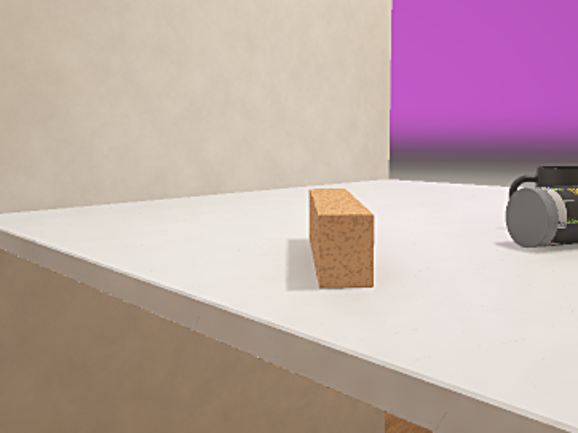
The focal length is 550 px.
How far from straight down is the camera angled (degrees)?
82

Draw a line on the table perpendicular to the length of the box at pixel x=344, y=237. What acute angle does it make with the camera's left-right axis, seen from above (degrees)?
0

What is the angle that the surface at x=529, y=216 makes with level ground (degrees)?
90

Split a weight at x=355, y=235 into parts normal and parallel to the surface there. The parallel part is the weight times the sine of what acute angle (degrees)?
90

